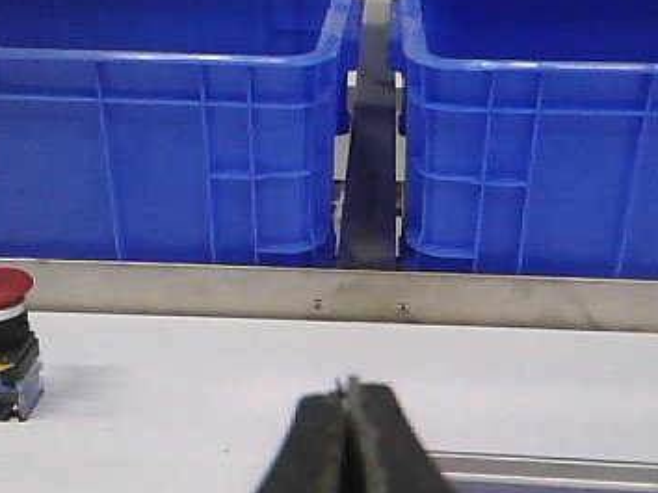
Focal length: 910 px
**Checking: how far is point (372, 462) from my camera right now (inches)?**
Roughly 3.7 inches.

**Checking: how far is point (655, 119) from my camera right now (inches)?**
Roughly 21.2 inches.

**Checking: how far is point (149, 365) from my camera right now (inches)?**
Roughly 21.8 inches.

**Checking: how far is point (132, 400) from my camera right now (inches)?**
Roughly 20.5 inches.

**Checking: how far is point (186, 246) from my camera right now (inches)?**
Roughly 24.0 inches.

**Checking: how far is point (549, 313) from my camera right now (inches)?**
Roughly 23.7 inches.

